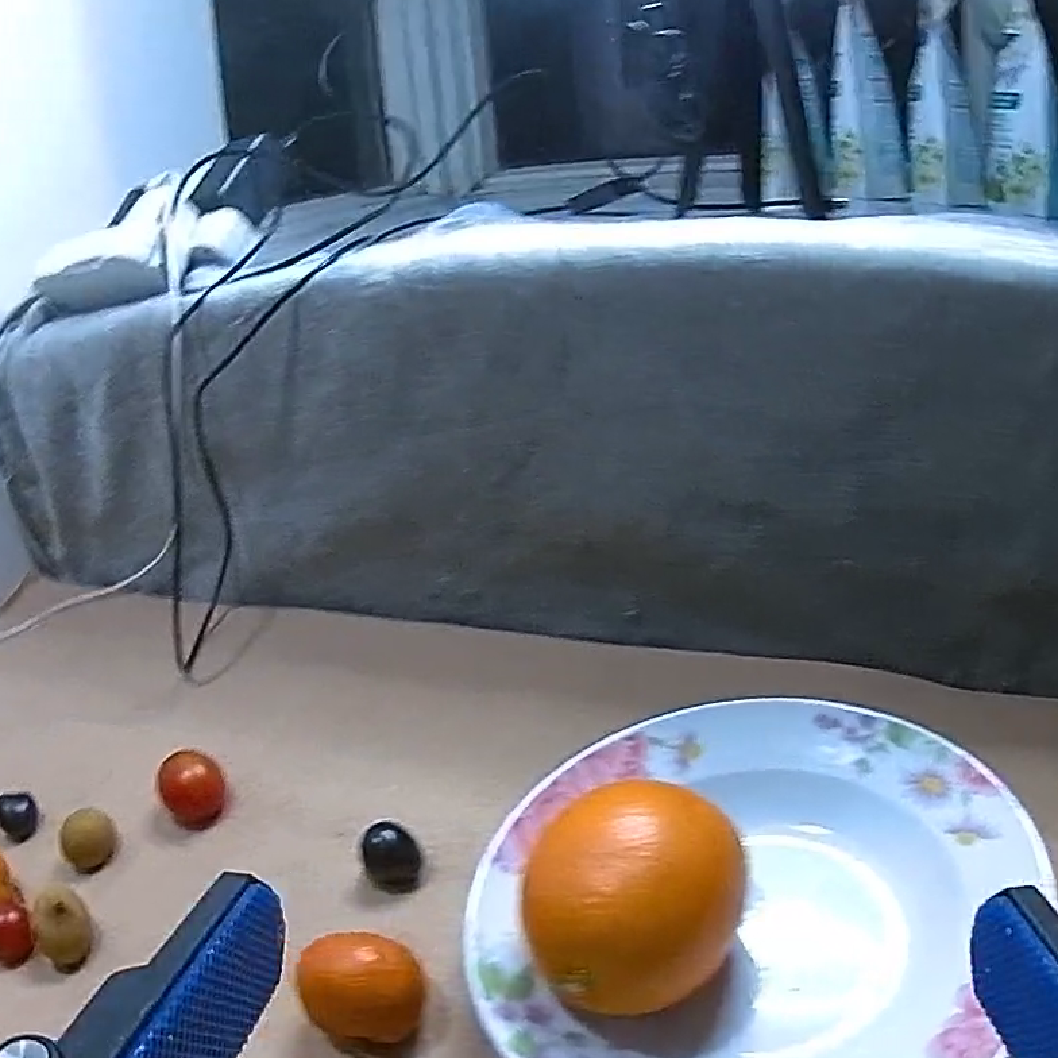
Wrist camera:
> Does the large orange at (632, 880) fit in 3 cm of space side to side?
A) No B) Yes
A) No
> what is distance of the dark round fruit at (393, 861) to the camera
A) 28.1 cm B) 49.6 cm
A) 28.1 cm
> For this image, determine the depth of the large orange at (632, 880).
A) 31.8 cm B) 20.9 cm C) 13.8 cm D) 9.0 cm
B) 20.9 cm
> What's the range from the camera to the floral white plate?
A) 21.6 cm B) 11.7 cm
A) 21.6 cm
